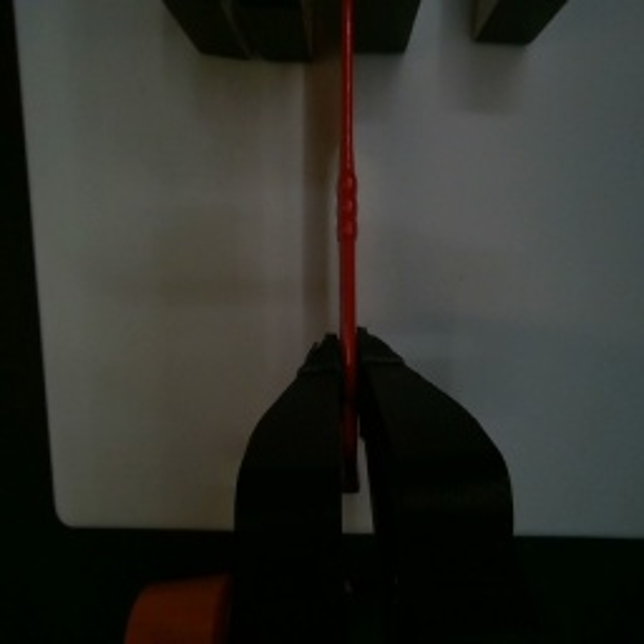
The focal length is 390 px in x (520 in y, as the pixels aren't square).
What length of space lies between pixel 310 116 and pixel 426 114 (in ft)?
0.150

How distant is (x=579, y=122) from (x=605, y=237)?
36 mm

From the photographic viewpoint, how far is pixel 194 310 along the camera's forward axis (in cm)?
16.7

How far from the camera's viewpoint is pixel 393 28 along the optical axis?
0.439ft

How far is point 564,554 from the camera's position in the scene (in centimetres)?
16.9

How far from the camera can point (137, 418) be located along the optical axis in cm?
17.3

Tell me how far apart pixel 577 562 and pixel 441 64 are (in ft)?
0.548

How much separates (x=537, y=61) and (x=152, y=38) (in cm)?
15.2

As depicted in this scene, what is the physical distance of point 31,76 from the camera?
6.36 inches

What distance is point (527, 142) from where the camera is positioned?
0.153 meters

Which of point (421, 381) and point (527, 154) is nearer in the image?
point (421, 381)

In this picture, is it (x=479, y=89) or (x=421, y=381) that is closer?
(x=421, y=381)

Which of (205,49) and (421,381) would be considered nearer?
(421,381)

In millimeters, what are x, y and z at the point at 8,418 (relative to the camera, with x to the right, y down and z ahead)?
(-143, 33, 177)

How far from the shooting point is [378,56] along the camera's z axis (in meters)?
0.153

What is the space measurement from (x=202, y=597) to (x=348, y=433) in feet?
0.322

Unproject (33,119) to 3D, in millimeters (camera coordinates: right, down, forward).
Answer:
(-122, -64, 163)

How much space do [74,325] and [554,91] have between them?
8.31 inches

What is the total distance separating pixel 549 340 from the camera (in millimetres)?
160

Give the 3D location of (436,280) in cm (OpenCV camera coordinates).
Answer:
(4.6, -1.3, 16.0)

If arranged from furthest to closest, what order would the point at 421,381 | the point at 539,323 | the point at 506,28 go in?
the point at 539,323
the point at 506,28
the point at 421,381

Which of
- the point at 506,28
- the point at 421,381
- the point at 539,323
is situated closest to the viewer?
the point at 421,381

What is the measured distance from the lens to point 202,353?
0.169m
